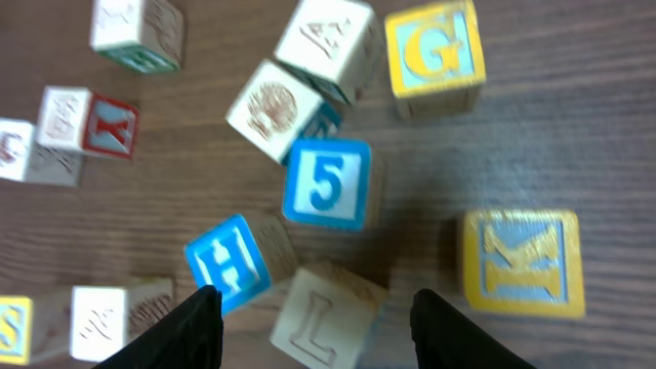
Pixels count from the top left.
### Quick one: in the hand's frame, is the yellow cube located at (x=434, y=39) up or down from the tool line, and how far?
up 69 mm

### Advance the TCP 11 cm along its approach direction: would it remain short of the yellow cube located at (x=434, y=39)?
no

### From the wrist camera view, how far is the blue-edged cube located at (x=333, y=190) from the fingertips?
38 mm

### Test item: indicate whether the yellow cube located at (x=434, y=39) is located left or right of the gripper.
right

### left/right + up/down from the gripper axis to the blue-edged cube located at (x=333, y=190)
right 3 mm, up 21 mm

